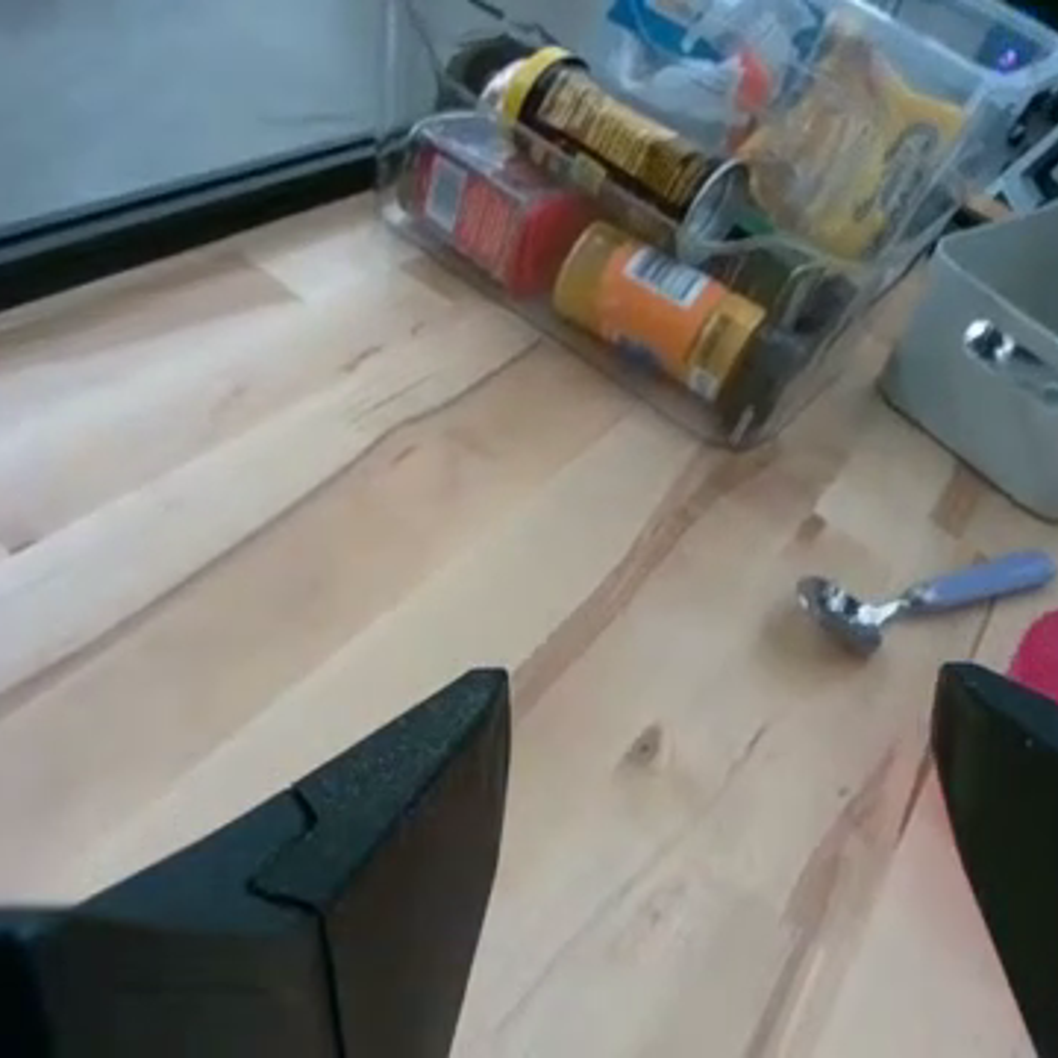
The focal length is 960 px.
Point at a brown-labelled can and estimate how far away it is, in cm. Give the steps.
Position in the image: (609, 148)
Edges: (501, 73), (729, 219)
Apparent size = √((729 - 501)² + (219 - 73)²) = 271 px
Actual size ≈ 12.0 cm
Depth = focal length × actual size / apparent size = 960 × 12.0 / 271 = 42.5 cm
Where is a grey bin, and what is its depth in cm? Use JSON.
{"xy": [1047, 277], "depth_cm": 59.2}
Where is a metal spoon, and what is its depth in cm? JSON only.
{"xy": [1015, 574], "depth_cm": 41.5}
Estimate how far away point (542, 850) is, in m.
0.267
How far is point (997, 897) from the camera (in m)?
0.092
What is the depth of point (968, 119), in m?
0.487
